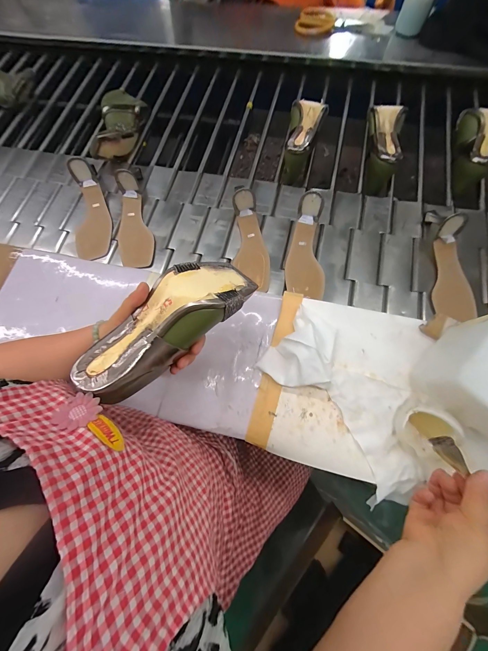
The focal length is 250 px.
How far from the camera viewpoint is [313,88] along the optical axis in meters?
0.75

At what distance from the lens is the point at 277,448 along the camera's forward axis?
384 mm

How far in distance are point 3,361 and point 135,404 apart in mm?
178

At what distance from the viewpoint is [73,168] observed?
0.57 m

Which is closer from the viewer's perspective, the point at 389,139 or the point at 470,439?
the point at 470,439

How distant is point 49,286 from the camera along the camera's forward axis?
490 millimetres

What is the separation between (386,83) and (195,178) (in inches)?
23.83

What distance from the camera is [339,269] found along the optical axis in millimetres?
525

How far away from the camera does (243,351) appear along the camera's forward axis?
41.7cm

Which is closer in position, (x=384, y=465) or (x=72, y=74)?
(x=384, y=465)

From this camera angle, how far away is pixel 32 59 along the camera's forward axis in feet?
2.71

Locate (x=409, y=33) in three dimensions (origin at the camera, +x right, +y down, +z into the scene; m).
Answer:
(0.454, -0.803, 0.698)

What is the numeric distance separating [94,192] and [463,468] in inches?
32.95

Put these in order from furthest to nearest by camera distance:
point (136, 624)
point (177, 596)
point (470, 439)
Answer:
point (470, 439), point (177, 596), point (136, 624)

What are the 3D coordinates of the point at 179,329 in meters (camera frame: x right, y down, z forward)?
(-0.074, 0.004, 0.293)

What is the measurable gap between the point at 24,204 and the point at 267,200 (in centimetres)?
59.5

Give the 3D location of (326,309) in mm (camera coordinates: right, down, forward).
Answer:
(139, -28, 428)

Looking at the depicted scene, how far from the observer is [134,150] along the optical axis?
26.03 inches

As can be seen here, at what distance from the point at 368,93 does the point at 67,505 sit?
106.6 cm

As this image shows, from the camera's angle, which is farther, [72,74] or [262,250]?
[72,74]

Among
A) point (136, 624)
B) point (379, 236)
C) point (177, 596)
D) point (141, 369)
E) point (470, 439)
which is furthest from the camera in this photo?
point (379, 236)

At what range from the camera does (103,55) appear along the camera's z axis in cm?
80.2

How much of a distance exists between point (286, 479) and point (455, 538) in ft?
0.99
